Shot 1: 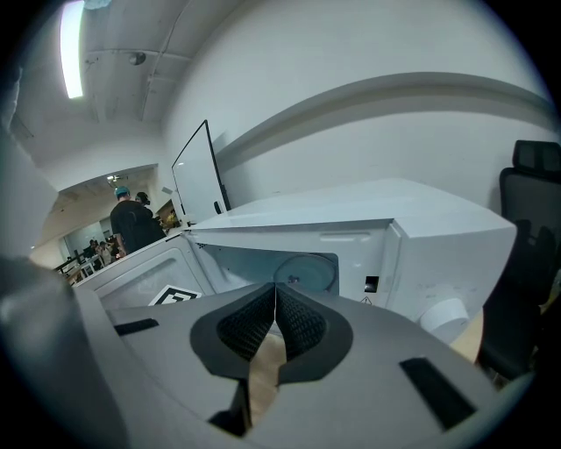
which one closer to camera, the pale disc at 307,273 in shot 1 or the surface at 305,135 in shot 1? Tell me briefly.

The pale disc at 307,273 in shot 1.

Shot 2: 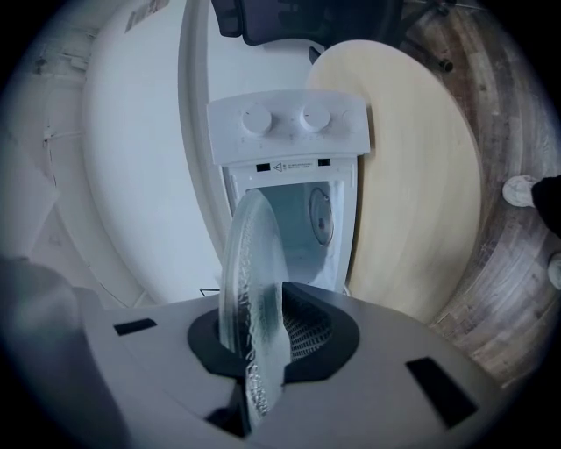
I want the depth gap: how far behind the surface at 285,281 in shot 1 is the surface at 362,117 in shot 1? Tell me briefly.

About 21.9 centimetres.

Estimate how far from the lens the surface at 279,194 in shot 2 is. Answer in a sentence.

The surface at 279,194 in shot 2 sits about 48.3 centimetres away.

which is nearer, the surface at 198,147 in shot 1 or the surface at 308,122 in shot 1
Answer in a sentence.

The surface at 308,122 in shot 1 is nearer.

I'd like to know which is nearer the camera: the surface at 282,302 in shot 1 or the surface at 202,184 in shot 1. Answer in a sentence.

I'd say the surface at 282,302 in shot 1.

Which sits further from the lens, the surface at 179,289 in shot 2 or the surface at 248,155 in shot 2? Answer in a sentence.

The surface at 179,289 in shot 2 is further.

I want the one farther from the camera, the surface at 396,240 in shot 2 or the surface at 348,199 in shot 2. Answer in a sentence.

I'd go with the surface at 348,199 in shot 2.

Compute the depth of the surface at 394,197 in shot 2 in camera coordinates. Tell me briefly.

16.1 centimetres or so.

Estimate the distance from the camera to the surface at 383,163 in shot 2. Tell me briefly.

About 16.9 centimetres from the camera.

